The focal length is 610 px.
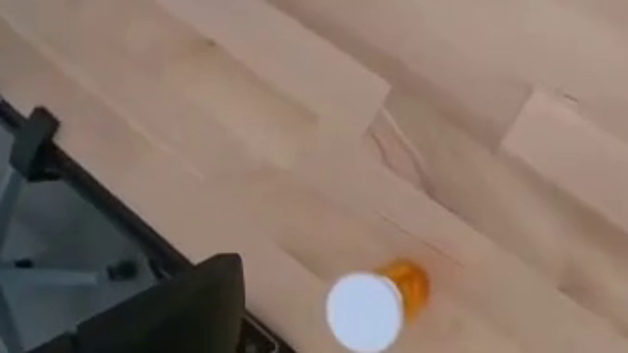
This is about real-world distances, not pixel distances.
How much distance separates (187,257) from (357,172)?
0.157 meters

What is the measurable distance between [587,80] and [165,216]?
0.323m

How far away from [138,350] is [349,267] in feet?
1.140

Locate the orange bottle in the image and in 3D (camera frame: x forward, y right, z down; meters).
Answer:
[374,304], at (0.336, 0.034, 0.071)

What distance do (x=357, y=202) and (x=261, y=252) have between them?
0.085m

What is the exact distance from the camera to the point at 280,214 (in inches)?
17.32

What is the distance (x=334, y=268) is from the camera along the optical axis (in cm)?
42.1

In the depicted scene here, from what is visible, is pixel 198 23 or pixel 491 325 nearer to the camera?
pixel 491 325

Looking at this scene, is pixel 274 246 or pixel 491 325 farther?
pixel 274 246

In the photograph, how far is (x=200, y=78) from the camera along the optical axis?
46.5 centimetres

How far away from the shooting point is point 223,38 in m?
0.454

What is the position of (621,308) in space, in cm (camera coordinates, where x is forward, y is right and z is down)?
(33.5, 17.8, 7.7)

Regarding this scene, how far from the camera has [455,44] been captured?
373 millimetres

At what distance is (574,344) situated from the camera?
0.349 m

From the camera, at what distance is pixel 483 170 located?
369 millimetres

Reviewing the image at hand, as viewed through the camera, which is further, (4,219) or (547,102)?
(4,219)

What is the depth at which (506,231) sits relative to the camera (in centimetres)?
36.4

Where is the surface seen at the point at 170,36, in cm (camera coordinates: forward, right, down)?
(47.6, -10.6, -10.5)
